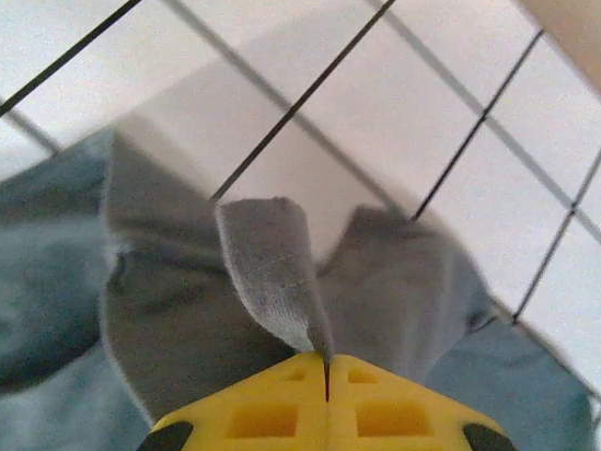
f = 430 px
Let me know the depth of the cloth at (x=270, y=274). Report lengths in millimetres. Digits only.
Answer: 101
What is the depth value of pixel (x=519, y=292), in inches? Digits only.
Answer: 11.3
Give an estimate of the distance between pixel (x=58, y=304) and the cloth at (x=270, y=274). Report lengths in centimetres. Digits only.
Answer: 14.3
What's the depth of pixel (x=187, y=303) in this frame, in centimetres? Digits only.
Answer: 19.7
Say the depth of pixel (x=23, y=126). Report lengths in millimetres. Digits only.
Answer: 206
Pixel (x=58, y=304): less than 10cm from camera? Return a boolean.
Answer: False
